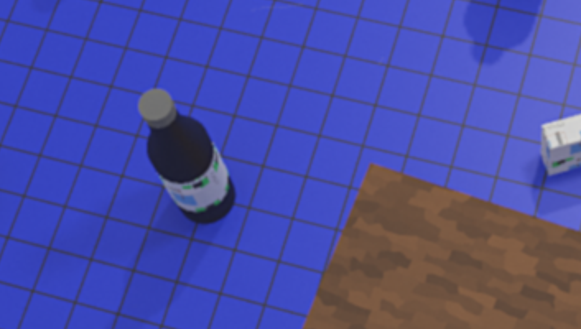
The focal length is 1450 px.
Which one's further back, point (x=183, y=120) or point (x=76, y=5)? -> point (x=76, y=5)
Find out if point (x=226, y=171) is farther than 2.7 metres from the camera
Reply YES or NO. -> NO
Does point (x=190, y=78) fall at a range of less than 2 metres from the camera? Reply YES or NO. -> YES
what is distance of point (x=384, y=130) to the camera
(Unit: meters) A rough figure will do. Number only. -> 1.5
Quick one: depth of point (x=38, y=260), in meters? A rough figure will do. Number only. -> 1.5
